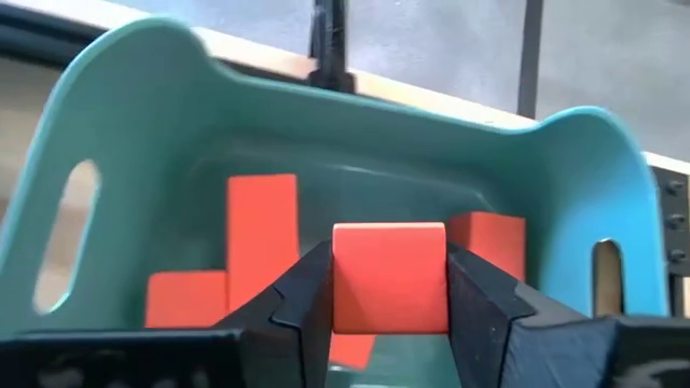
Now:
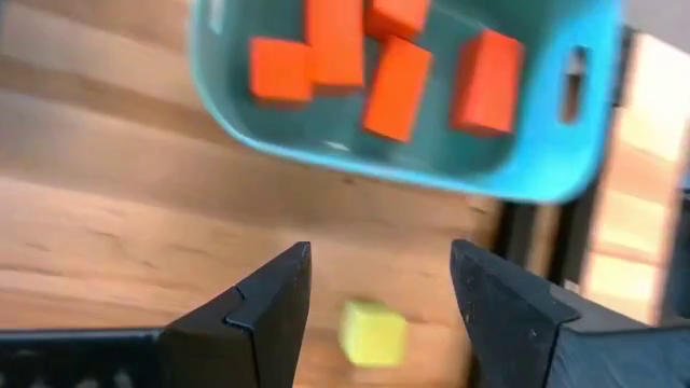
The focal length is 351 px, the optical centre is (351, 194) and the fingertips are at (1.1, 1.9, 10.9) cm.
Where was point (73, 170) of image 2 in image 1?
out of view
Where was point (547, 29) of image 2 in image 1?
[552, 208]
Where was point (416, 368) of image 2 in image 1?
out of view
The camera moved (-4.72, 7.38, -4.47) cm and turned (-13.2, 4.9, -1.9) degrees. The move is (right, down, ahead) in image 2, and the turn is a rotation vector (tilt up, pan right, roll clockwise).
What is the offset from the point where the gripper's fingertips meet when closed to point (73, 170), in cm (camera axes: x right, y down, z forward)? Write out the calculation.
In image 1: out of view, so can't triangulate
Depth: about 19.0 cm
Right of the camera: about -15.3 cm
Down from the camera: about -1.3 cm
Offset = (right, down, depth) - fingertips = (-15.3, -1.3, 19.0) - (1.1, 1.9, 10.9) = (-16.4, -3.2, 8.1) cm
Between the fingers? no
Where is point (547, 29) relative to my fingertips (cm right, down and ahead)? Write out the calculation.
In image 1: (552, 208)
Lens distortion: small
With the camera's turn undone = (552, 208) rotated by (13.2, -4.9, 1.9) degrees = (517, 134)
Shift in y = 134 - 29 = 105 px
Pixels from centre = 134 - 194 = -60 px
Depth = (focal length * move down - pixels from centre * move ahead) / shift = (351 * 7.38 - (-60) * (-4.47)) / 105 = (2590.38 - 268.2) / 105 = 2322.18 / 105 = 22.1 cm
Right of the camera = (x - centre x) * depth / focal length = (547 - 351) * 22.1 / 351 = 12.3 cm
Down from the camera = (y - centre y) * depth / focal length = (29 - 194) * 22.1 / 351 = -10.4 cm
Offset = (right, down, depth) - fingertips = (12.3, -10.4, 22.1) - (1.1, 1.9, 10.9) = (11.2, -12.3, 11.2) cm
Between the fingers? no
